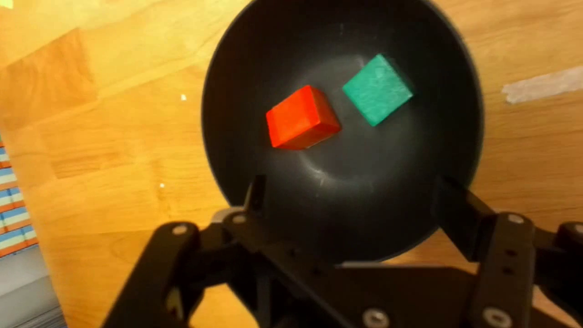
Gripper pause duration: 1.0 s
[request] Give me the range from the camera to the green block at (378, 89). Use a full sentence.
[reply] The green block at (378, 89) has a depth from the camera of 8.7 in.
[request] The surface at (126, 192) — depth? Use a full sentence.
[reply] The surface at (126, 192) sits 15.4 in from the camera.
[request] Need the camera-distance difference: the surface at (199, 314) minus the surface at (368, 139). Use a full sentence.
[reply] Behind the surface at (368, 139), at a greater camera distance, sits the surface at (199, 314), by 5.2 in.
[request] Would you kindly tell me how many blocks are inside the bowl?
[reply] There are two blocks in the bowl.
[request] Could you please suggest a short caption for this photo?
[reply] Coloured blocks in a bowl on a wooden table
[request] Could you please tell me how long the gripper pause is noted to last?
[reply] 1.0 s
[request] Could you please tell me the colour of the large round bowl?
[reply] Black
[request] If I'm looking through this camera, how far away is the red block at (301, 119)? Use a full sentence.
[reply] From the viewpoint of this photo, the red block at (301, 119) is 9.0 in away.
